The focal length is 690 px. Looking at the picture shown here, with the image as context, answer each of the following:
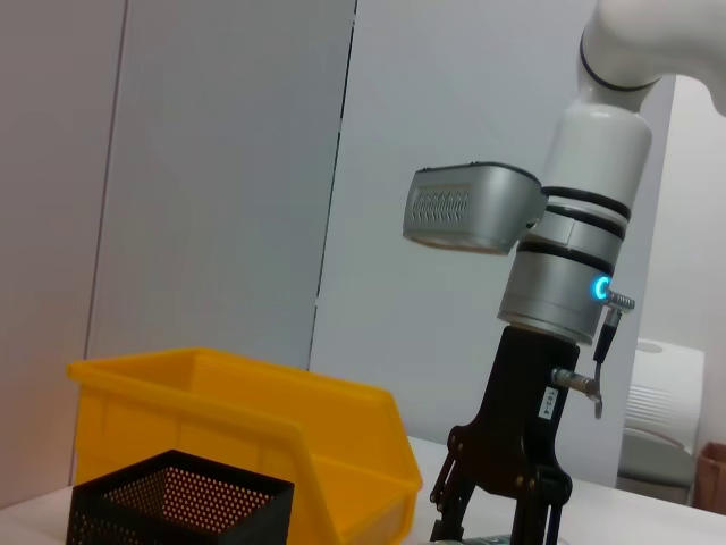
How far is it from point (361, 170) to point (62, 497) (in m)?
0.542

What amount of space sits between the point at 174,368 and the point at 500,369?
0.276 metres

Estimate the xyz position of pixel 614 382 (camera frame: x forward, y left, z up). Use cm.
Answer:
(80.8, -30.0, -12.3)

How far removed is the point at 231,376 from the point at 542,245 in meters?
0.285

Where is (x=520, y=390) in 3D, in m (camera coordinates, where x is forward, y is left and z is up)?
(0.395, -0.094, -0.065)

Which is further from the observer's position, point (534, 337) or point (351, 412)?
point (351, 412)

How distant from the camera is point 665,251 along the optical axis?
8.123 ft

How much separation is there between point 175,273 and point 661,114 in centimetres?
57.0

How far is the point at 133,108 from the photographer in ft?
1.869

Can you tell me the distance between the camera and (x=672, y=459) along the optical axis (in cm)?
235.7

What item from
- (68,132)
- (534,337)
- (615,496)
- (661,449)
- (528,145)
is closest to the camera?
(534,337)

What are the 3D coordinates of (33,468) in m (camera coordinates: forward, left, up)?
(0.526, 0.243, -0.145)

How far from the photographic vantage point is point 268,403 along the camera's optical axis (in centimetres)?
54.9

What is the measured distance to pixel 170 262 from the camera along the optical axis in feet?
2.096

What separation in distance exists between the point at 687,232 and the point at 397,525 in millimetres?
2285

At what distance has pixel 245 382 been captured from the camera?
55.9cm

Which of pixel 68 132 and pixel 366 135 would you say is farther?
pixel 366 135

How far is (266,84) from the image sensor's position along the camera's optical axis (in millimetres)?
746

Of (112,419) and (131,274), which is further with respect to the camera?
(131,274)

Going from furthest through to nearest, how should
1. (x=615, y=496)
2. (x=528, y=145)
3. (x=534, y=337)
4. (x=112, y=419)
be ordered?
(x=528, y=145) > (x=615, y=496) > (x=112, y=419) > (x=534, y=337)

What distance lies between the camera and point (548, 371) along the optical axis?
39.2 centimetres

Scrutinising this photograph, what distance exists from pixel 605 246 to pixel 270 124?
1.527 feet

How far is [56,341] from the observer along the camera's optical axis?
528mm
